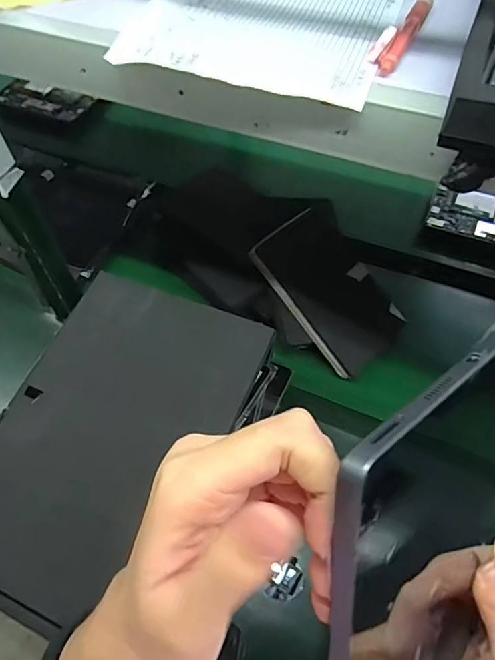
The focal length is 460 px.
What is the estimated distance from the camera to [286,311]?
728 mm

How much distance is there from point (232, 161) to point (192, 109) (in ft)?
2.943

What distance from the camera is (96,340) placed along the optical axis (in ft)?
1.973

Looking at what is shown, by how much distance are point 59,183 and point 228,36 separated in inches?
28.67

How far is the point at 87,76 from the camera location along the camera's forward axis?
427 mm

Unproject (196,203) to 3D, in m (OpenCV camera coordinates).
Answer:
(-0.097, -0.237, 0.889)

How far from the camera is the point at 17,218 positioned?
619 millimetres

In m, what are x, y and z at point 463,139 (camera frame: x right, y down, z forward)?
(0.130, -0.115, 0.293)

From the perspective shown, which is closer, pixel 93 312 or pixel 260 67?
pixel 260 67

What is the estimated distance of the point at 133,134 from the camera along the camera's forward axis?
1.243 m

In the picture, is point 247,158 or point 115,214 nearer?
point 115,214

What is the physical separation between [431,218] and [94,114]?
86.2 cm

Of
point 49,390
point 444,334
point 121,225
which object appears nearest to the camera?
point 49,390

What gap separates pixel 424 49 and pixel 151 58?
221mm

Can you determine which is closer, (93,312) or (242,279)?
(93,312)

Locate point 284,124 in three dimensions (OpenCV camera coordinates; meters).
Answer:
(0.029, -0.167, 0.390)

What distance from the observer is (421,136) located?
1.137ft

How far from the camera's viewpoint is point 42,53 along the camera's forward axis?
431 mm

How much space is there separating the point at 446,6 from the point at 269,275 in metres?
0.374

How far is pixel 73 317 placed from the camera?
0.615 meters

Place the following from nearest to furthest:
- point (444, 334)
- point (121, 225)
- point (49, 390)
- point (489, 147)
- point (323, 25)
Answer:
1. point (489, 147)
2. point (323, 25)
3. point (49, 390)
4. point (444, 334)
5. point (121, 225)

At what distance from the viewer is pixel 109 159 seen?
126.6 centimetres

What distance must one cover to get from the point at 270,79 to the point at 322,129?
0.054 metres
